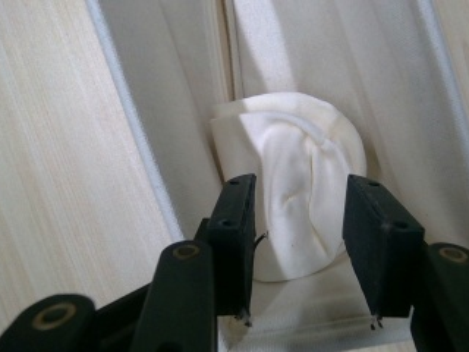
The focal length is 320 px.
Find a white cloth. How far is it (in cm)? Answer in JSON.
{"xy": [286, 137], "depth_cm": 14.9}
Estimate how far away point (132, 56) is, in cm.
11.3
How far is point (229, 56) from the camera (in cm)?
19.6
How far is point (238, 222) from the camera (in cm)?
7.6
